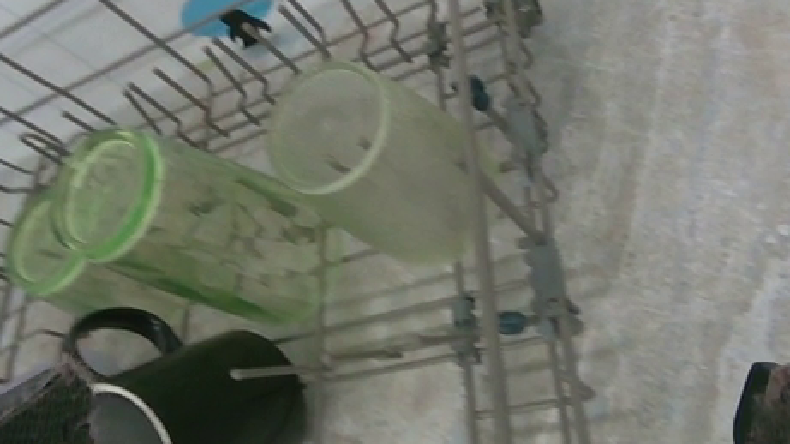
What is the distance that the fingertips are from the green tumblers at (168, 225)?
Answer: Something like 22.2cm.
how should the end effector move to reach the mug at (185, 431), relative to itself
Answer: Head 9.5cm to the left, 16.0cm down and 13.6cm forward.
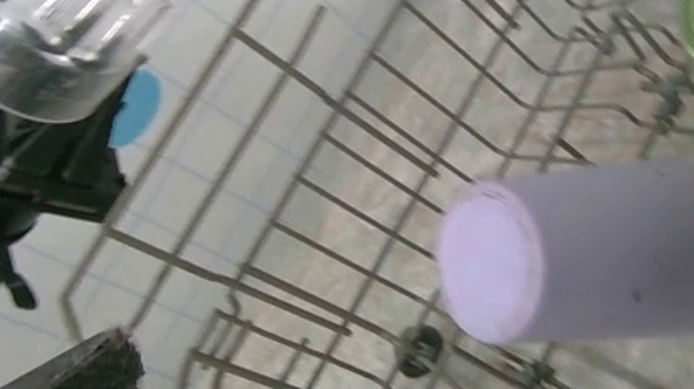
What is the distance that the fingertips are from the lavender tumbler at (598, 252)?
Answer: Something like 15.4cm.
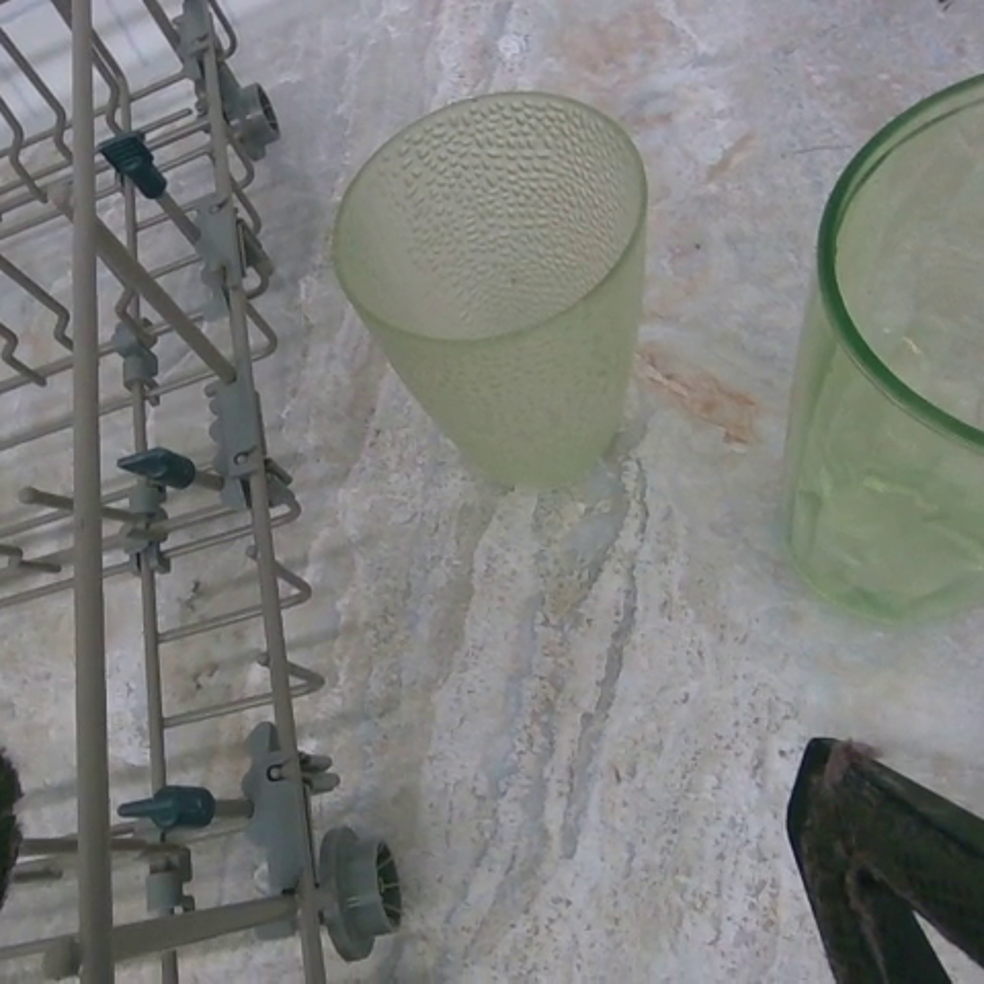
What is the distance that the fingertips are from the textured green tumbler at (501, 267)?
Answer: Something like 20.4cm.
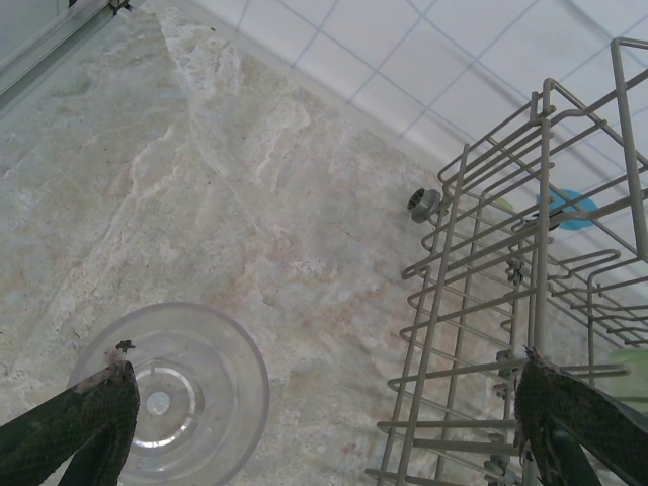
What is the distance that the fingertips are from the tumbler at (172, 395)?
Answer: Something like 19.1cm.
